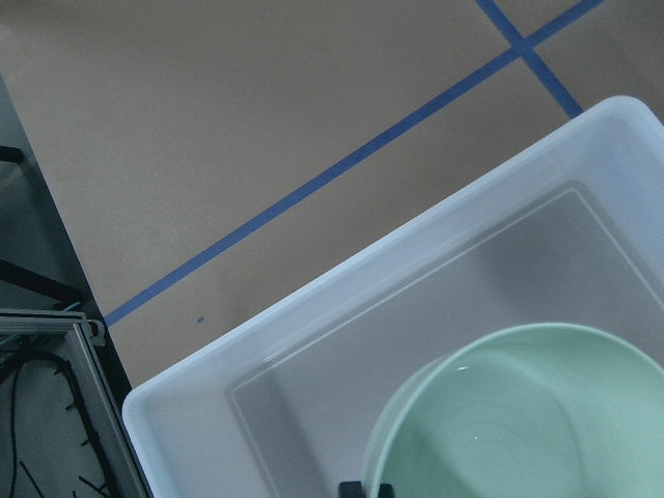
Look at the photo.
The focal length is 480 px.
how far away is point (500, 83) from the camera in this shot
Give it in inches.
13.9 in

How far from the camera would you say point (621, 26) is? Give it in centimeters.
33.7 cm

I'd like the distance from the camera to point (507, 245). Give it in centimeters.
33.2 cm

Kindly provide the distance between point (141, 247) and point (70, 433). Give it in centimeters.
105.4 cm

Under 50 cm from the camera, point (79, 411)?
Nope

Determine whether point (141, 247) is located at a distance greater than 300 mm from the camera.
Yep

